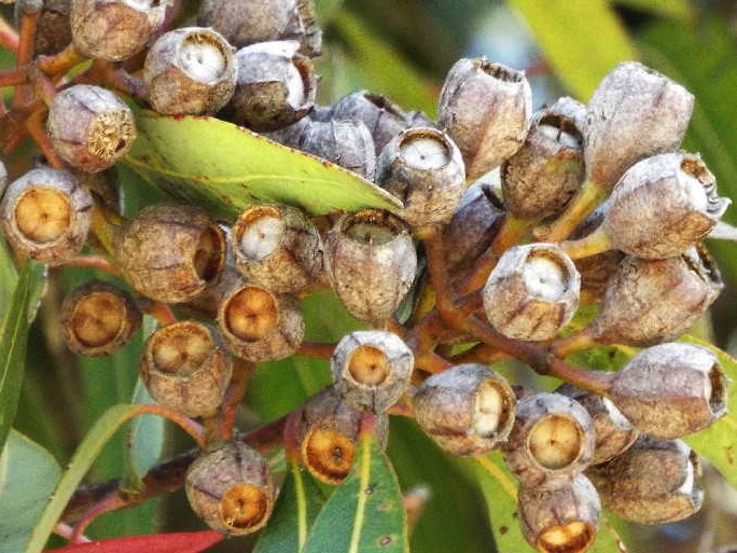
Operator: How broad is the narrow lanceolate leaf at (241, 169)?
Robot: 0.5 inches
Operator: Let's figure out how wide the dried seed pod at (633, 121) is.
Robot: 0.5 inches
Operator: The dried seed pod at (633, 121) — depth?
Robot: 9.8 inches
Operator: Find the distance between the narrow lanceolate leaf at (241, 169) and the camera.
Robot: 9.7 inches
